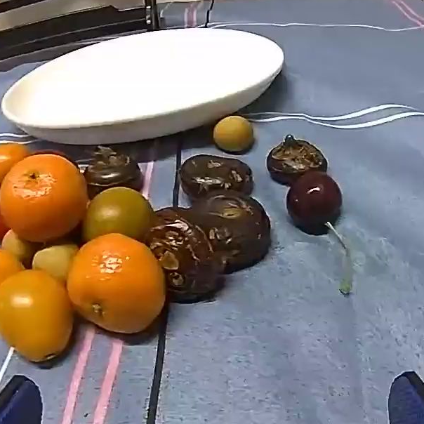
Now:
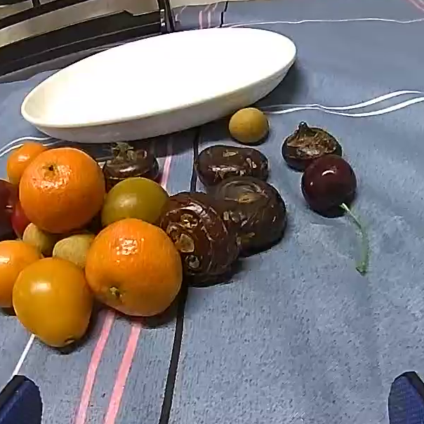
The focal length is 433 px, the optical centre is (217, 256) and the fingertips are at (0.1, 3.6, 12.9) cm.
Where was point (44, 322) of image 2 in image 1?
[24, 336]
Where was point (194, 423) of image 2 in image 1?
out of view
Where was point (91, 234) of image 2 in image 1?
[73, 245]
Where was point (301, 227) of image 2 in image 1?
[285, 244]
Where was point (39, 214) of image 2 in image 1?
[19, 222]
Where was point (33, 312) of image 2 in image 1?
[13, 326]
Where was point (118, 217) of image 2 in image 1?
[102, 231]
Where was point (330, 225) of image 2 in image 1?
[314, 244]
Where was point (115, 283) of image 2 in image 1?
[98, 300]
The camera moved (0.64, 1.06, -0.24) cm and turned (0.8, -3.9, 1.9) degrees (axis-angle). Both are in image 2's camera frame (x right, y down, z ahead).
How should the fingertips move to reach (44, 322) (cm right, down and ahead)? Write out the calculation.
Match in image 1: (24, 336)
Lens distortion: too large to triangulate
Depth by eye ≈ 17.4 cm
Right of the camera ≈ -7.4 cm
Down from the camera ≈ 2.8 cm
Offset = (right, down, depth) − fingertips = (-7.4, 2.8, 17.4) − (0.1, 3.6, 12.9) = (-7.5, -0.8, 4.5) cm
Between the fingers? no
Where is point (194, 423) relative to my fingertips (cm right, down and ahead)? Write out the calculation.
Match in image 1: out of view, so can't triangulate
Depth by eye ≈ 14.8 cm
Right of the camera ≈ -0.8 cm
Down from the camera ≈ 6.0 cm
Offset = (right, down, depth) − fingertips = (-0.8, 6.0, 14.8) − (0.1, 3.6, 12.9) = (-0.9, 2.4, 1.9) cm
Between the fingers? no
